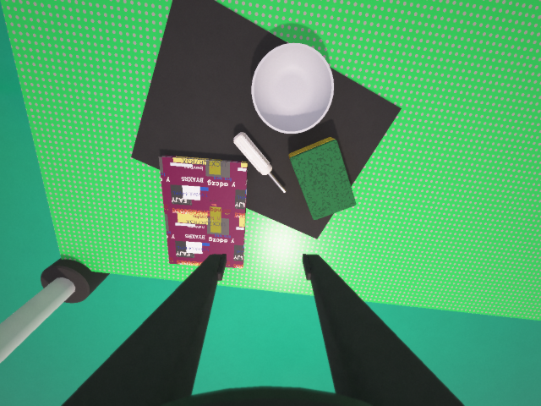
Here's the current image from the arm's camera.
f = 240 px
Depth to the bowl located at column 292, row 88, please. [cm] Leave out the unit. -> 33.9
Let me know the depth of the sponge located at column 323, row 178. [cm] Leave out the unit. -> 35.7
Say how far the screwdriver located at column 255, row 156 is from the book located at column 204, row 208. [cm] Leave out the unit. -> 12.5
The screwdriver located at column 255, row 156 — depth? [cm] Leave out the unit. -> 36.0
how far is it the bowl located at column 292, row 88 to the sponge located at column 323, row 178
[cm] Leave out the unit. -> 13.5
Which is at a greater distance from the camera, the point at column 511, row 344 or the point at column 500, row 83? -> point at column 511, row 344
How far from the point at column 500, row 83 is the point at column 511, row 344? [cm] Leave out the unit. -> 197.1
